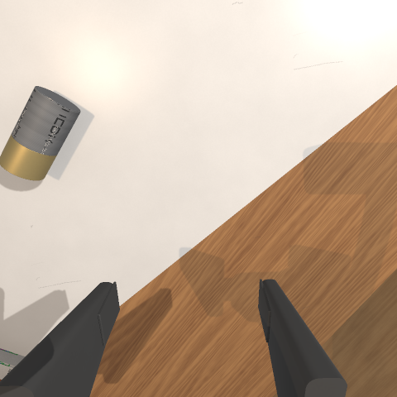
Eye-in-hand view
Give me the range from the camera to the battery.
6.5 in.
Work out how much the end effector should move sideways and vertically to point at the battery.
3.4 in left, then 2.6 in up.
